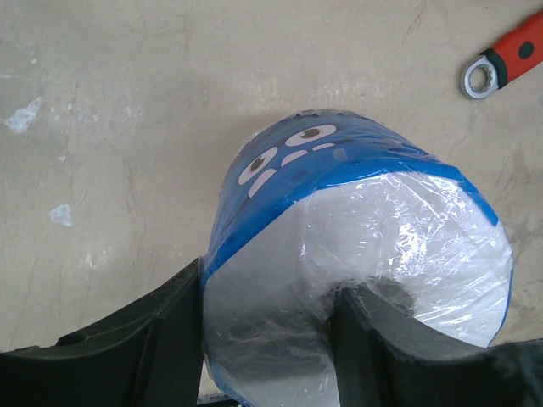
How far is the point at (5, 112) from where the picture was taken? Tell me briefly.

Relative to the camera, the point at (5, 112) sits at a depth of 25.3 cm.

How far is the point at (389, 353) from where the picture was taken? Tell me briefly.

Relative to the camera, the point at (389, 353) sits at a depth of 6.0 cm.

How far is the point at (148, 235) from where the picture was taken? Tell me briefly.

Relative to the camera, the point at (148, 235) sits at a depth of 28.8 cm.

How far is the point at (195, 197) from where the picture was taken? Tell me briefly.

Relative to the camera, the point at (195, 197) sits at a depth of 28.6 cm.

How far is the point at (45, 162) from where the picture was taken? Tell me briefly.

Relative to the camera, the point at (45, 162) sits at a depth of 26.4 cm.

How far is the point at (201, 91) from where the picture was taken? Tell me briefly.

Relative to the camera, the point at (201, 91) sits at a depth of 26.7 cm.

